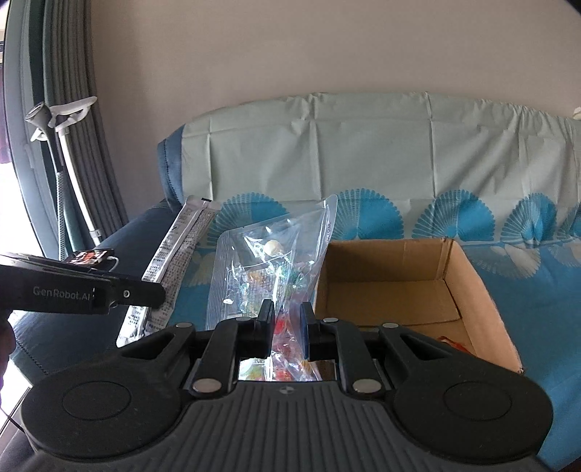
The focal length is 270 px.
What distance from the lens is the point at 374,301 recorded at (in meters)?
0.528

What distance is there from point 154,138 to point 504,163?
1.239m

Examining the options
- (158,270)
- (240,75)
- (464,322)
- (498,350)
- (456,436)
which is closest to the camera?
(456,436)

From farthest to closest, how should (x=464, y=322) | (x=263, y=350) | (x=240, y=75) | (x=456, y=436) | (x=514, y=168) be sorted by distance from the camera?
(x=240, y=75), (x=514, y=168), (x=464, y=322), (x=263, y=350), (x=456, y=436)

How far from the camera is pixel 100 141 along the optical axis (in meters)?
0.928

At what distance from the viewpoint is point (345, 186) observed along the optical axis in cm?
71.4

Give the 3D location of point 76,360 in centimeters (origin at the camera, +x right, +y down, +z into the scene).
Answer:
(-41.1, 22.7, 36.8)

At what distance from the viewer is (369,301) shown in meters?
0.533

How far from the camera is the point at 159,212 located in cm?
78.7

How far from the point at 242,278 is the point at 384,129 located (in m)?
0.646

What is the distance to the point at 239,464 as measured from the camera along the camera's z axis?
0.034 m

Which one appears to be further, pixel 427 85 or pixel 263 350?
pixel 427 85

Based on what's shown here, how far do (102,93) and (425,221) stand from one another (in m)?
1.358

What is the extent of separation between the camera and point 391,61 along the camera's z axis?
65.7 cm

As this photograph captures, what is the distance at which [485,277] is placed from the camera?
1.792 feet

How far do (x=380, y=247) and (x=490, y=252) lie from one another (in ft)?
1.291

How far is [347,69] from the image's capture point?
702mm

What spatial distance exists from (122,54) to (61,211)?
0.687 meters

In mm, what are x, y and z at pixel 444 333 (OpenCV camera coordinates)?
(285, 165, 416)

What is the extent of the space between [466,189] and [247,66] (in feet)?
2.568

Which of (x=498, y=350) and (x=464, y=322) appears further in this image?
(x=464, y=322)

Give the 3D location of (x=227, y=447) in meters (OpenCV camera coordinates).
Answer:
(-0.011, 0.037, 0.038)

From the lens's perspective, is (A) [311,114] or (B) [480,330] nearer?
(B) [480,330]
